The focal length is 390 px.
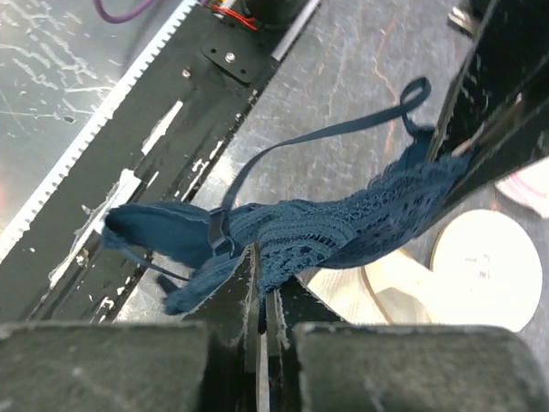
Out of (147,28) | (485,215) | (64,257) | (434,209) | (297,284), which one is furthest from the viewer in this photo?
(485,215)

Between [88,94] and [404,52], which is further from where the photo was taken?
[404,52]

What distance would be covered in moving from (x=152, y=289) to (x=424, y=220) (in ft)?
1.051

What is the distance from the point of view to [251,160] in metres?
0.448

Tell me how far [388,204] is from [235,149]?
322 millimetres

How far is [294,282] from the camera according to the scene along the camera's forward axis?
0.339 feet

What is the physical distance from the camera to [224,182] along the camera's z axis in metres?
0.438

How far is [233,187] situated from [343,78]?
0.196 m

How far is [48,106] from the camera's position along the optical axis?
400 mm

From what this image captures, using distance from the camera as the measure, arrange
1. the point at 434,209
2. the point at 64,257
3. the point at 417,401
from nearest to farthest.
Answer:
1. the point at 417,401
2. the point at 434,209
3. the point at 64,257

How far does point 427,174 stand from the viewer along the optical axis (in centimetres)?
14.9

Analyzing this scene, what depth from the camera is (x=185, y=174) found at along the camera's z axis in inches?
16.87

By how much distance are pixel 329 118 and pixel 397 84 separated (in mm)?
106

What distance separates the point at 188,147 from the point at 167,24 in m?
0.144

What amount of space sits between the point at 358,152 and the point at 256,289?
40.6 centimetres

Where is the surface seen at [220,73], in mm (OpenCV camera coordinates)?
(-62, -152, 449)

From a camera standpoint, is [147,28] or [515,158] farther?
[147,28]

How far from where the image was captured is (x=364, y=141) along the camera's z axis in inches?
19.07

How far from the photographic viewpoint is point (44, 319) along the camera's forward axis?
14.92 inches

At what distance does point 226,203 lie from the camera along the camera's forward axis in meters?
0.433

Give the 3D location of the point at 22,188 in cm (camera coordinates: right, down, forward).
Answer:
(-25.3, -1.8, 38.7)

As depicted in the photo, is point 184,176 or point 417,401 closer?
point 417,401

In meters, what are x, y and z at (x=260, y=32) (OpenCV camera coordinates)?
(-0.016, -0.204, 0.460)
